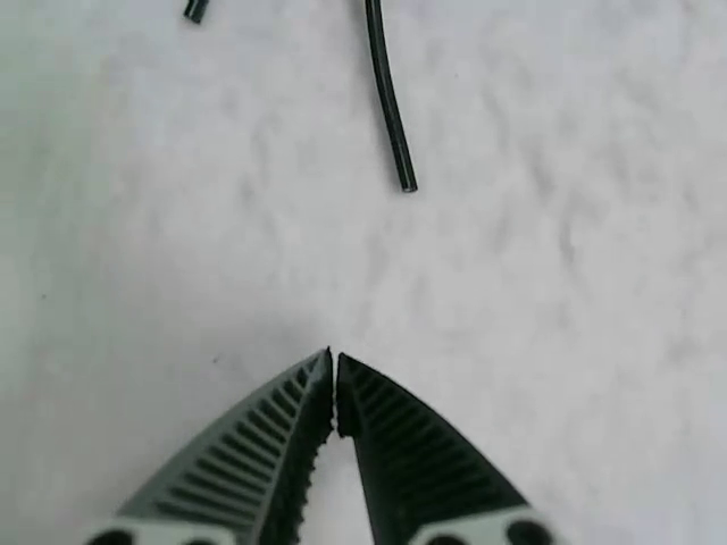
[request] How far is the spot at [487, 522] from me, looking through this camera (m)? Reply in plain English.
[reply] The estimated depth of the spot at [487, 522] from the camera is 0.080 metres.
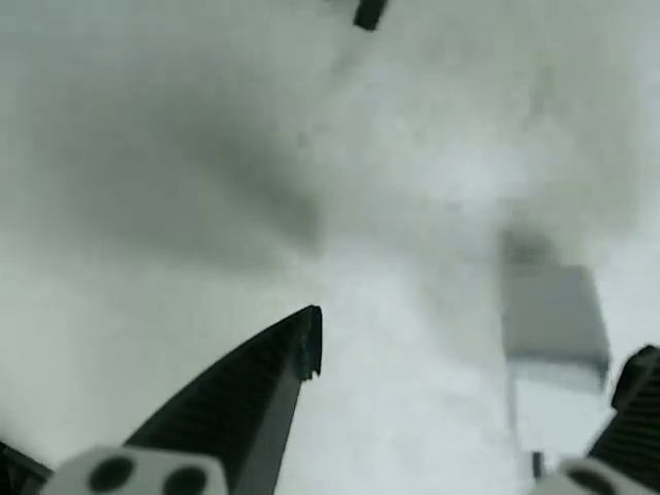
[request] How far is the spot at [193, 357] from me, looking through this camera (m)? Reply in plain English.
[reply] The estimated depth of the spot at [193, 357] from the camera is 0.188 metres.
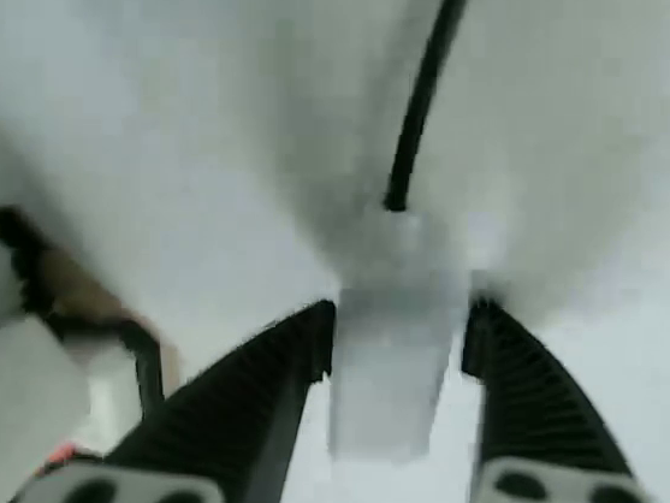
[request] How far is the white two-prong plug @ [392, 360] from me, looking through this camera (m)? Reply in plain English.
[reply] The estimated depth of the white two-prong plug @ [392, 360] from the camera is 0.122 metres.
